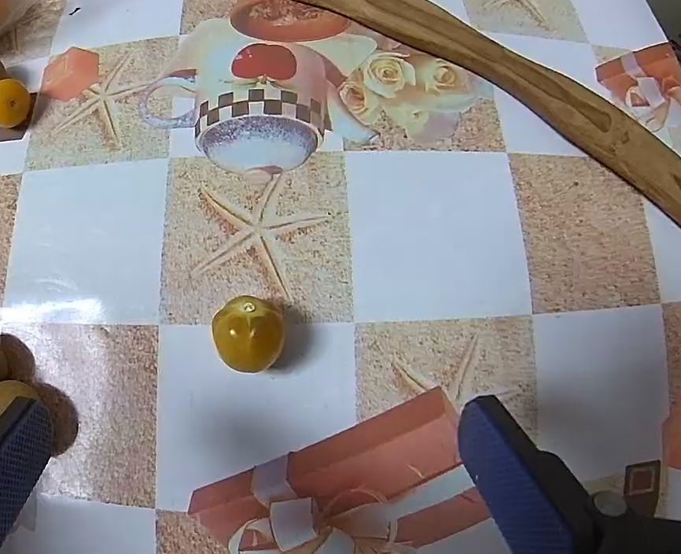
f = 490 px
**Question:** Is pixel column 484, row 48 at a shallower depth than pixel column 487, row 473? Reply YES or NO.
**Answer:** NO

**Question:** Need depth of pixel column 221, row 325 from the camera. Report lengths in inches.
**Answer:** 6

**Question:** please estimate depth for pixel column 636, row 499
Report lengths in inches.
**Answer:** 6

